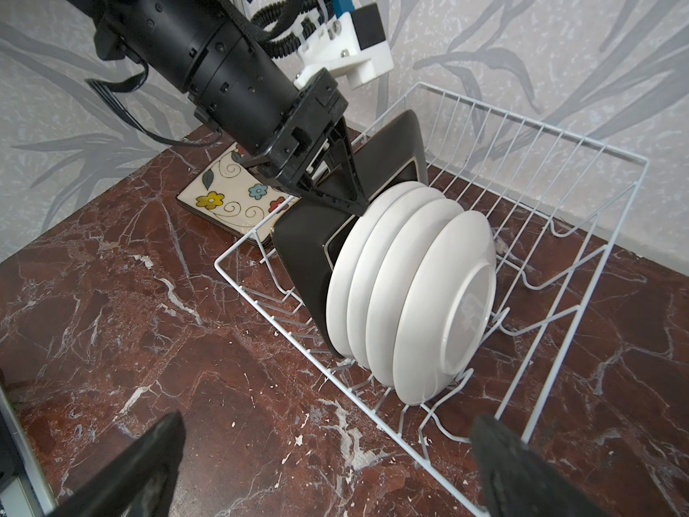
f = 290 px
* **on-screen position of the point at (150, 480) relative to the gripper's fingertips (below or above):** Below.
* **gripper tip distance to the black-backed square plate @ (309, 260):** 17 centimetres.
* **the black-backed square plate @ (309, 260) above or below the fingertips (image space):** Above.
